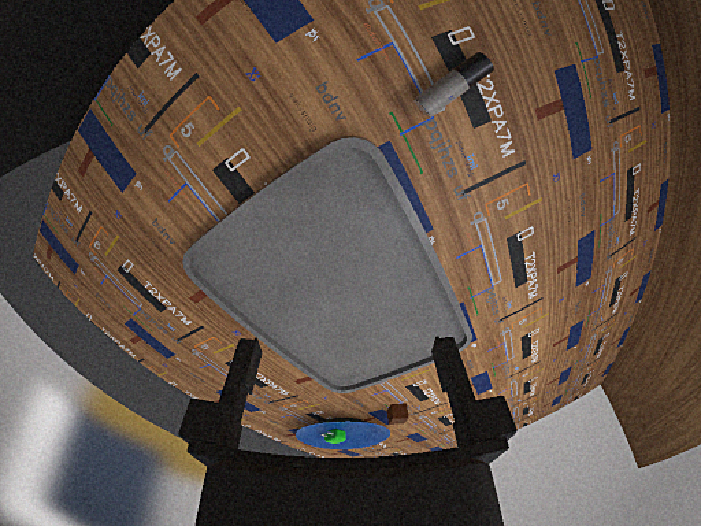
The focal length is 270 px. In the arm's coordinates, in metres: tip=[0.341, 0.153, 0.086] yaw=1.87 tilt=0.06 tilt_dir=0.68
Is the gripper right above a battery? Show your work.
Battery: at (453, 84)
Going straight down, the gripper lands at: (342, 233)
Offset right in the image ≈ 0.075 m
Offset up in the image ≈ 0.129 m
Image right, in the arm's axes = (cos(yaw), sin(yaw)) = (cos(1.87), sin(1.87)) = (-0.295, 0.956)
Image up, in the arm's axes = (-sin(yaw), cos(yaw)) = (-0.956, -0.295)
Move = offset right × image right + offset up × image up = 0.075 × (-0.295, 0.956) + 0.129 × (-0.956, -0.295) = (-0.145, 0.034) m
Goal = tip + move = (0.341, 0.153) + (-0.145, 0.034) = (0.196, 0.187) m
Length of the move = √((-0.145)² + 0.034²) = 0.149 m
Lined up (within 0.02 m)? 0.149 ≥ 0.02, so no
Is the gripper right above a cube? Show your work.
Cube: at (397, 414)
Going straight down, the gripper lands at: (342, 233)
Offset right in the image ≈ 0.092 m
Offset up in the image ≈ -0.344 m
Image right, in the arm's axes = (cos(yaw), sin(yaw)) = (cos(1.87), sin(1.87)) = (-0.295, 0.956)
Image up, in the arm's axes = (-sin(yaw), cos(yaw)) = (-0.956, -0.295)
Move = offset right × image right + offset up × image up = 0.092 × (-0.295, 0.956) + (-0.344) × (-0.956, -0.295) = (0.302, 0.189) m
Goal = tip + move = (0.341, 0.153) + (0.302, 0.189) = (0.643, 0.342) m
Length of the move = √(0.302² + 0.189²) = 0.356 m
Lined up (within 0.02 m)? 0.356 ≥ 0.02, so no
